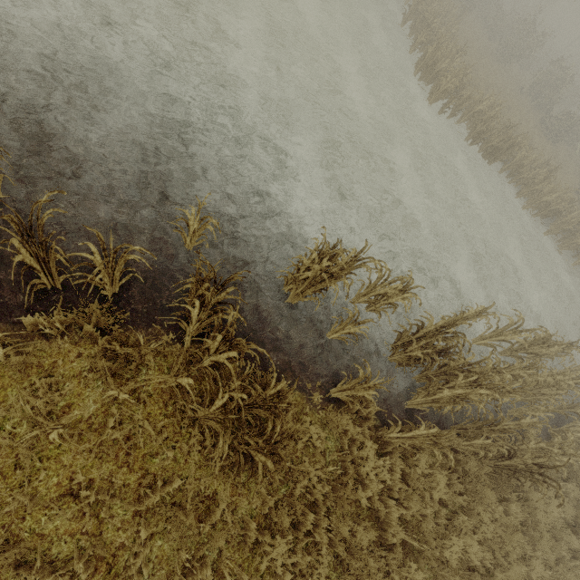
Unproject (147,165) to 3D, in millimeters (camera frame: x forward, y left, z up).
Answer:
(5992, 2949, 2575)

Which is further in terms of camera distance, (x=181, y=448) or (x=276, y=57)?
(x=276, y=57)

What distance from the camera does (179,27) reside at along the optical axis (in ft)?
27.4

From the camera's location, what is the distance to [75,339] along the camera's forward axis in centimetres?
423

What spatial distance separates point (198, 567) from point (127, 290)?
401 centimetres

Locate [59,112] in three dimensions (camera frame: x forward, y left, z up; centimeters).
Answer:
(554, 440, 338)

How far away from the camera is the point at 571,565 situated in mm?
6820

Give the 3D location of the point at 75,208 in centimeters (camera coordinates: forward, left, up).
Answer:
(497, 367, 139)

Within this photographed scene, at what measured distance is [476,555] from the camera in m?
5.54

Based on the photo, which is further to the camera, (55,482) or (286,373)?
(286,373)

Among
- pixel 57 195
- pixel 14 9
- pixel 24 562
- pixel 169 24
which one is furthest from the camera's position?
pixel 169 24

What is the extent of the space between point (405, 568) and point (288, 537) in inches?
92.2

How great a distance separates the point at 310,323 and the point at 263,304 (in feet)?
3.79

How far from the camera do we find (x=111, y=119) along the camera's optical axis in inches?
237

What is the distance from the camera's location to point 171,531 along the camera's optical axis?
3912mm

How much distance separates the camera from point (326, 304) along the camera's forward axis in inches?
268

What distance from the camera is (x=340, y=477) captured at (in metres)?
4.87

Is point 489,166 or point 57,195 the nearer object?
point 57,195

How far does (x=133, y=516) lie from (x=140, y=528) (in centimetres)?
18

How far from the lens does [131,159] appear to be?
588 cm

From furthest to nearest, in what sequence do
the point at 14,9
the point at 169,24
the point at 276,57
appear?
the point at 276,57 > the point at 169,24 > the point at 14,9

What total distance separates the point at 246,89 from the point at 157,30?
2624mm

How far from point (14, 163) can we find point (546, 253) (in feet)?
68.8
